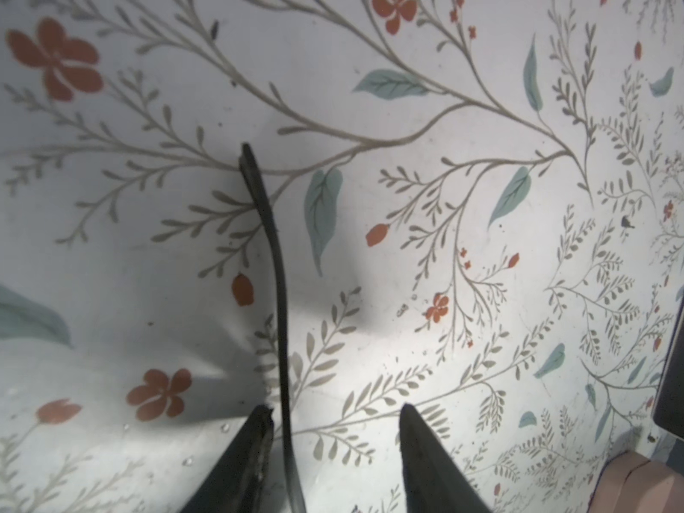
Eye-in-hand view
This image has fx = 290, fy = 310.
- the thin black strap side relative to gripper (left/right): Left.
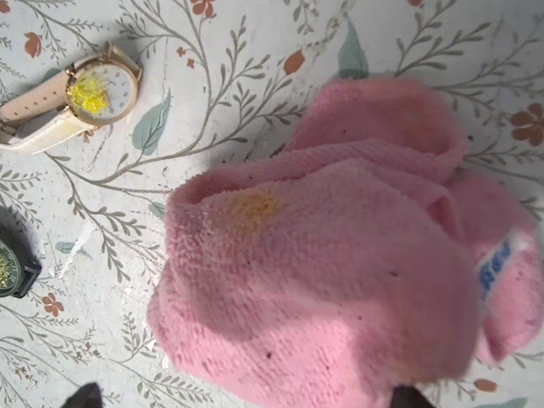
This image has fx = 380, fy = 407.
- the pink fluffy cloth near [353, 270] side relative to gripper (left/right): Right.
